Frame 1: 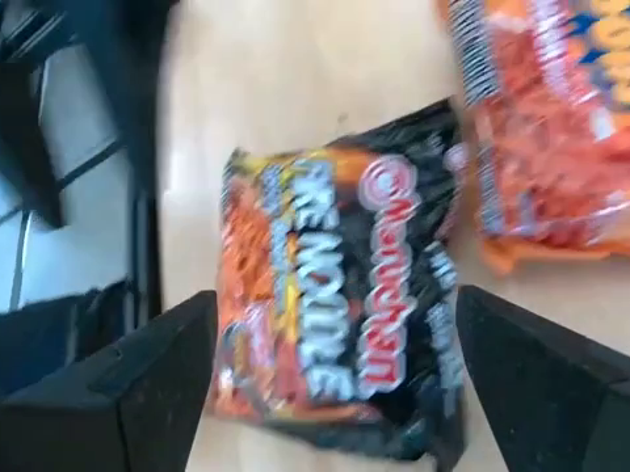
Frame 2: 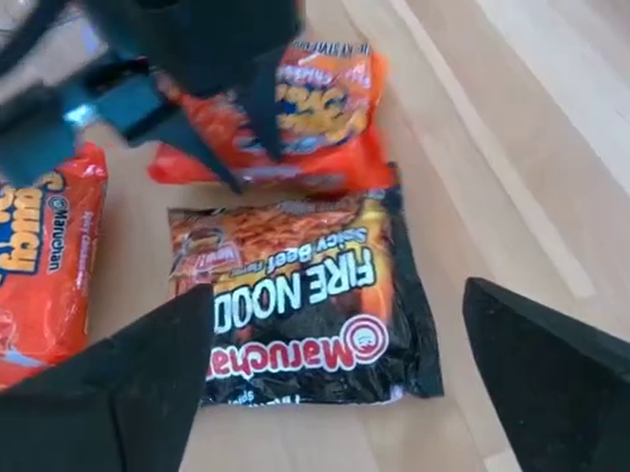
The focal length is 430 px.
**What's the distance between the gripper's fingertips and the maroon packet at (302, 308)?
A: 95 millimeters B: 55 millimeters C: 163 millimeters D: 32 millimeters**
A: 95 millimeters

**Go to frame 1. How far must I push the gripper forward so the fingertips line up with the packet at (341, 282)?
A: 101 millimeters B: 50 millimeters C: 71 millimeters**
B: 50 millimeters

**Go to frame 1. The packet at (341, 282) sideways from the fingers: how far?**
right by 8 millimeters

